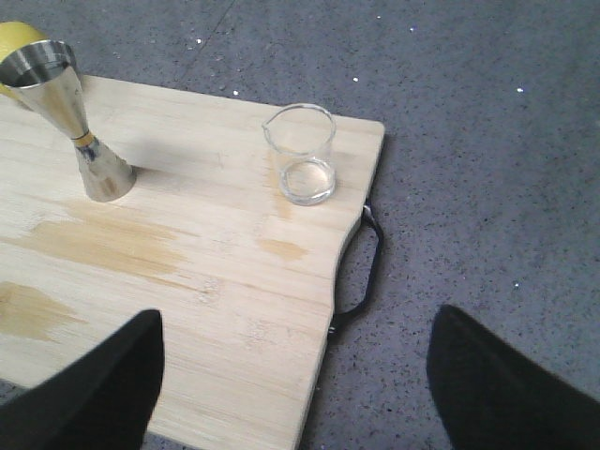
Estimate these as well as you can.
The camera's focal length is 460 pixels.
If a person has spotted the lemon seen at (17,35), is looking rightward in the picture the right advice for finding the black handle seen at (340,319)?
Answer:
yes
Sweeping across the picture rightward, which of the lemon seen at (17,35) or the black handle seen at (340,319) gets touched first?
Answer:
the lemon
